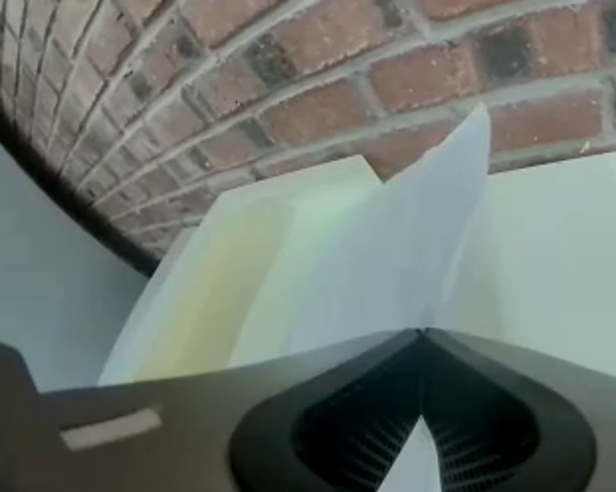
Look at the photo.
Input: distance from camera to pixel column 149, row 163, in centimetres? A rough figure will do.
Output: 48 centimetres
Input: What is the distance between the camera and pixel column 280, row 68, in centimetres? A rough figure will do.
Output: 23 centimetres
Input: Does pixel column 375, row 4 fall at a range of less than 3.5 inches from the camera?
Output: nope
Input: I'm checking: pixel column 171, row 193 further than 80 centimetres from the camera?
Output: nope
